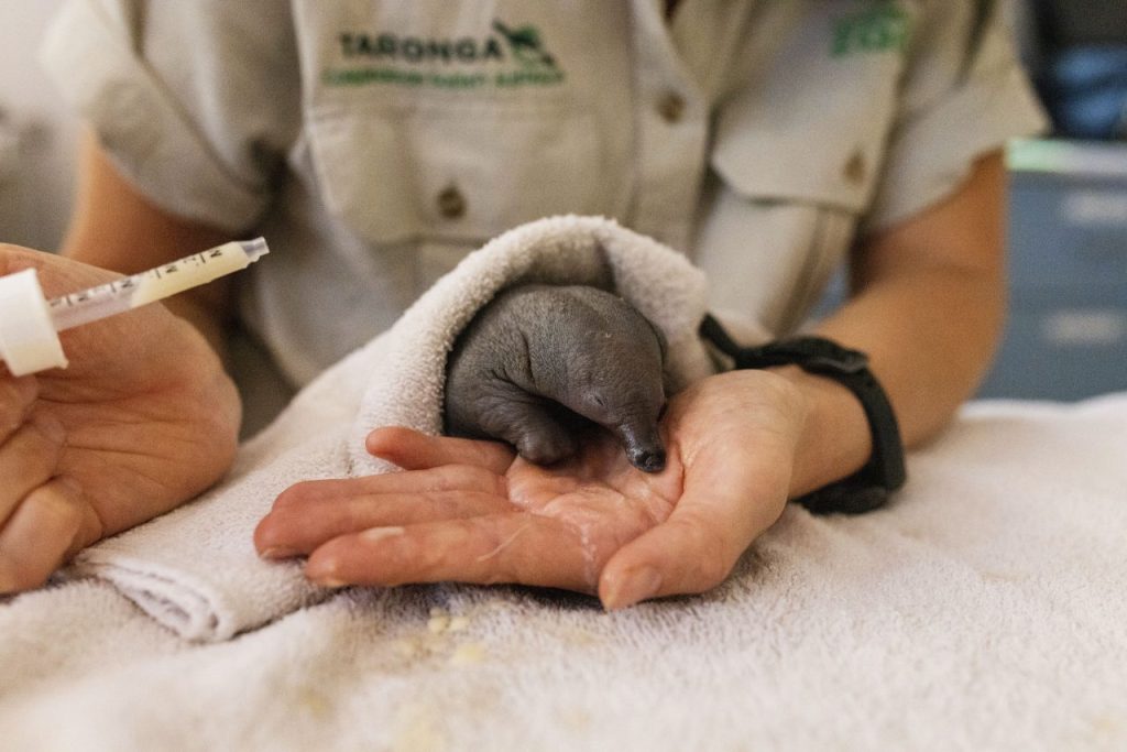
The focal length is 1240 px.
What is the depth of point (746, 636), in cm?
34.2
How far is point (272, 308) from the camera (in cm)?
58.1
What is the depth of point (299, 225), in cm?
57.3
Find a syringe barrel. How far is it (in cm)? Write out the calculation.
Location: (154, 283)
Endpoints: (53, 317), (265, 244)
Size in pixels = sqrt((265 - 53)^2 + (317 - 244)^2) = 224 px
True size ≈ 6.2 cm
Distance from the camera = focal length * true size / size in pixels = 1240 * 6.2 / 224 = 34.3 cm
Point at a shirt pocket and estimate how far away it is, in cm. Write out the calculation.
Location: (455, 170)
Endpoints: (317, 174), (599, 162)
Size in pixels = sqrt((599 - 317)^2 + (174 - 162)^2) = 282 px
True size ≈ 12.3 cm
Distance from the camera = focal length * true size / size in pixels = 1240 * 12.3 / 282 = 54.1 cm
